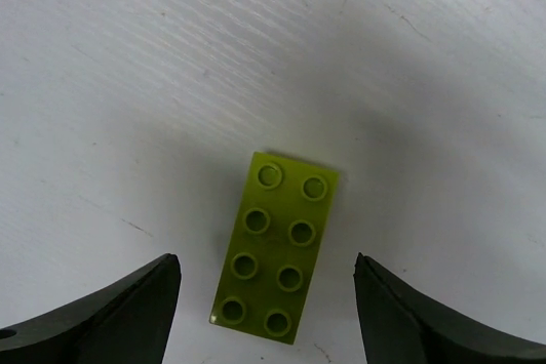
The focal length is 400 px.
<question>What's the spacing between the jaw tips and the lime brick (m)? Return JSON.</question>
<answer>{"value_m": 0.013}</answer>
